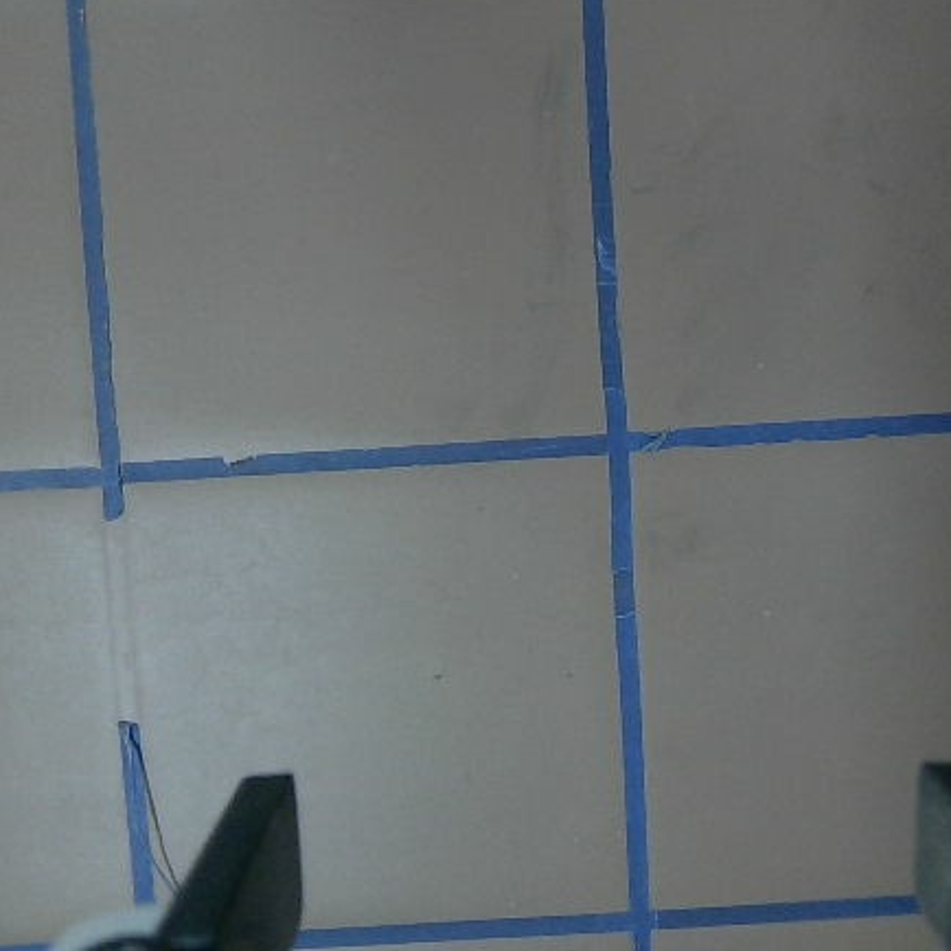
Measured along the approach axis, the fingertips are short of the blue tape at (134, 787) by 33 cm.
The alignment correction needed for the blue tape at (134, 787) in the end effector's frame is 21 cm left and 16 cm down.
